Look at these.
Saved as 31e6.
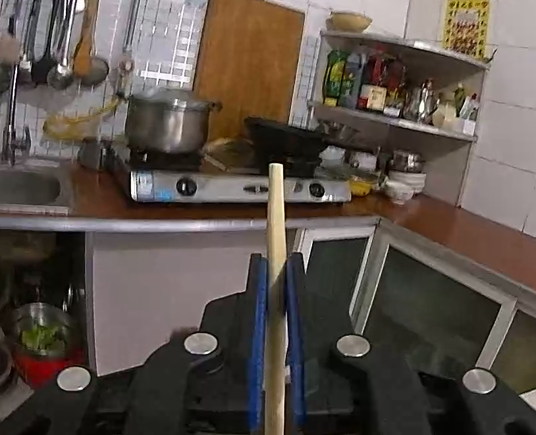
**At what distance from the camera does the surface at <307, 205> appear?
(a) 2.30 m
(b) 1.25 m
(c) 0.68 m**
(b)

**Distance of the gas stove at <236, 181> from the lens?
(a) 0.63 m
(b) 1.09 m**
(b)

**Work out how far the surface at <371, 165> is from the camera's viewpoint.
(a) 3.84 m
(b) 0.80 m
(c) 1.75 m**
(c)

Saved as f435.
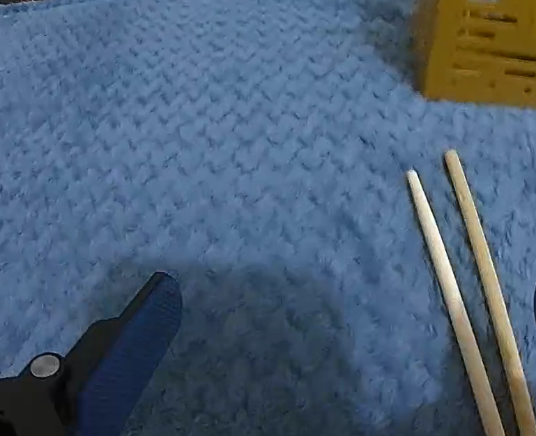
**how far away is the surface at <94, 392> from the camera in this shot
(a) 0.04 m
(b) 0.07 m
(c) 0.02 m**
(b)

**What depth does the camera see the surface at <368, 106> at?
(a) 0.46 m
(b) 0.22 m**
(b)

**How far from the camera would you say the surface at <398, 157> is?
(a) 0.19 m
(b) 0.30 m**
(a)

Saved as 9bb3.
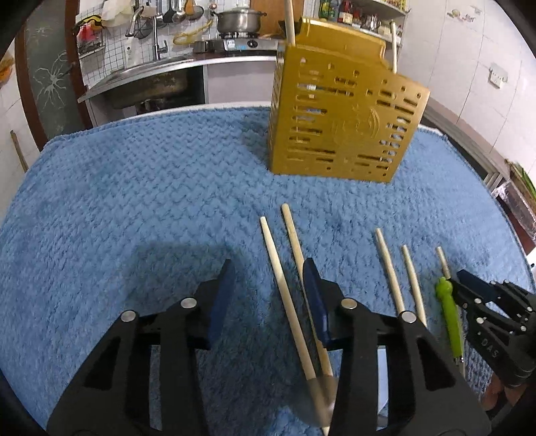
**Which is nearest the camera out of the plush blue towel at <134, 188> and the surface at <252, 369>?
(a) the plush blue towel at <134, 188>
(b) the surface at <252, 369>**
(b)

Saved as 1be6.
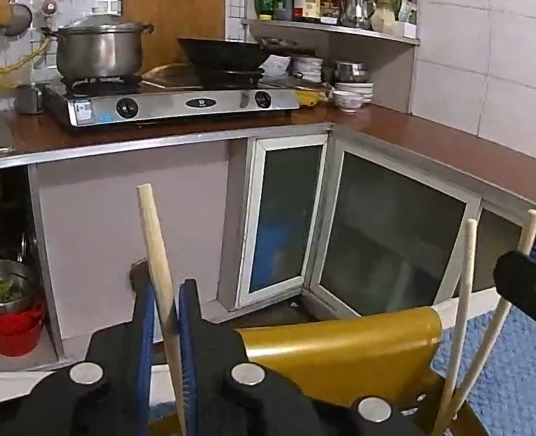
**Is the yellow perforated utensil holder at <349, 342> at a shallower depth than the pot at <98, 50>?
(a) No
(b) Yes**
(b)

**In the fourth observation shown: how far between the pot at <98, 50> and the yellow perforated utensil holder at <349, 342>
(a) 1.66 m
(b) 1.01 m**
(b)

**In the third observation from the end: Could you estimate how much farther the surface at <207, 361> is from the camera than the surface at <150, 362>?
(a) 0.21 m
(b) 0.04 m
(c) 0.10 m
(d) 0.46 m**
(b)

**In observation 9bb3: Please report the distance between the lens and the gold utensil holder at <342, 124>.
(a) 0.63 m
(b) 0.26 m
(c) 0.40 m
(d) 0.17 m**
(d)

